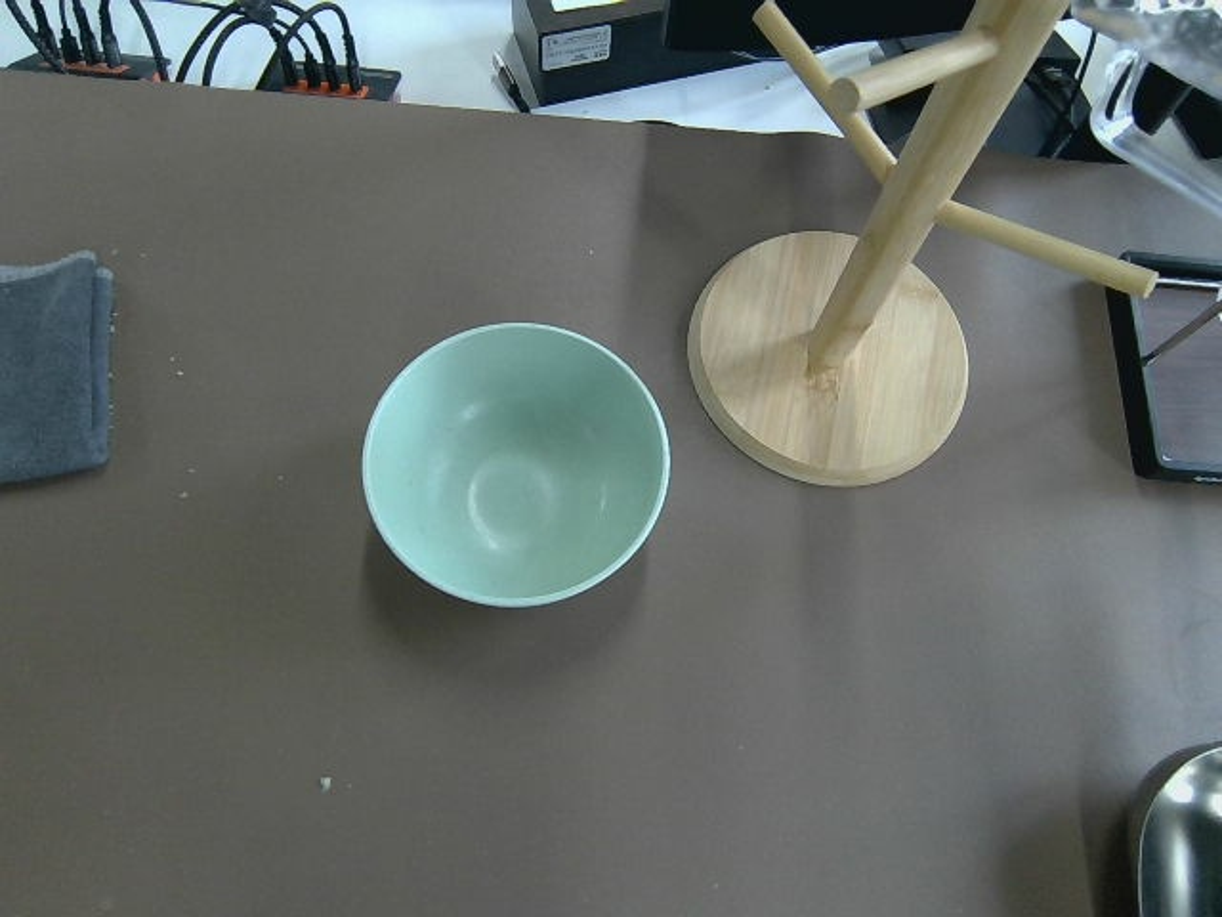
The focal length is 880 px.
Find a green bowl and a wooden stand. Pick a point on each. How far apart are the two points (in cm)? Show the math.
Green bowl: at (516, 469), depth ≈ 43.2 cm
Wooden stand: at (825, 348), depth ≈ 44.8 cm
Gap in the image plane ≈ 16.7 cm
Depth gap = 44.8 − 43.2 = 1.6 cm
Distance = √(gap in the image plane² + depth gap²) = √(16.7² + 1.6²) = 16.8 cm
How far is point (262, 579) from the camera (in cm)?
41.8
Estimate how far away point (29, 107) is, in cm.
51.5
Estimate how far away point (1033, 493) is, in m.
0.455
